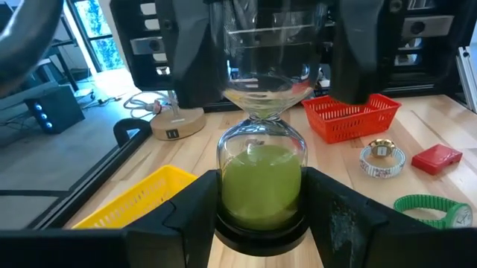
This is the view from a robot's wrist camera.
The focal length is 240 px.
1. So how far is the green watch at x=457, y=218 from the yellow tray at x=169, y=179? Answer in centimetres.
~36.5 centimetres
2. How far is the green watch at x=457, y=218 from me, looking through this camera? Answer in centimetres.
~25.0 centimetres
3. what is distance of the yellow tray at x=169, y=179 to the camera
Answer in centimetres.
~38.2 centimetres
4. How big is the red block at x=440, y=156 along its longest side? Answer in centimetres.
~6.2 centimetres
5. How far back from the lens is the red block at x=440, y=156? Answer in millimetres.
~360 millimetres
